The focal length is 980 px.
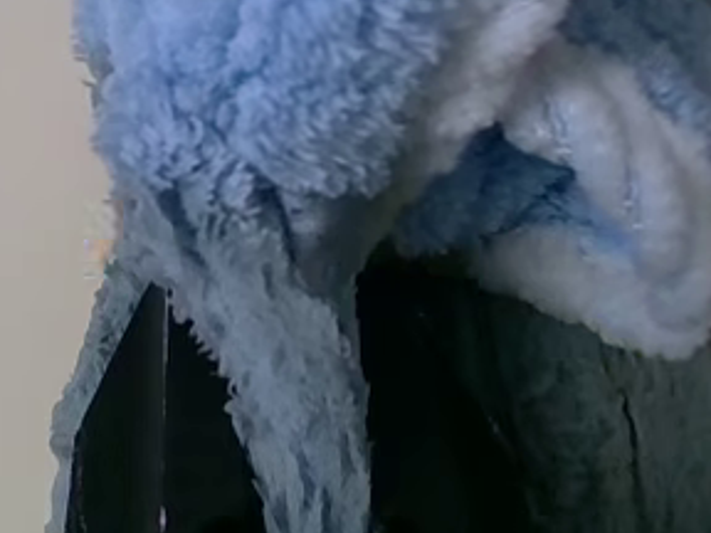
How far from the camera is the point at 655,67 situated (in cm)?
8.9

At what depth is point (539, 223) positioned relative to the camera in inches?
3.85

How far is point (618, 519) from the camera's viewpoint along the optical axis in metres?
0.102

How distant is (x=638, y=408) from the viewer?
4.10 inches

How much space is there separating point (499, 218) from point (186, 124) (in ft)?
0.114

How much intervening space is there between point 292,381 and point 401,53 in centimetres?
2.7

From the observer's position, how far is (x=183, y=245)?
8.0 cm

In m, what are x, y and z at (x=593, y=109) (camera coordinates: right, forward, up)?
(0.019, 0.084, 0.013)

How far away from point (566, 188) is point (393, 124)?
0.95 inches

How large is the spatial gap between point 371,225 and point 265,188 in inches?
0.46

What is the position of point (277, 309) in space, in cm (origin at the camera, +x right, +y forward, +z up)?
(-0.6, 8.0, -0.4)

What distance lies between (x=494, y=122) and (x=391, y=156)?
13 millimetres

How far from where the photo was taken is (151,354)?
8.8 cm

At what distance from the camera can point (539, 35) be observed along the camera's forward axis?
0.077m

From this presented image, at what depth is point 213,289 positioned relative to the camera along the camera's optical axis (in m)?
0.081

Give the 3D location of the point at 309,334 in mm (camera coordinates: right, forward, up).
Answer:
(-4, 80, -5)

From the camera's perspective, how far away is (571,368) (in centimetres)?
10.4
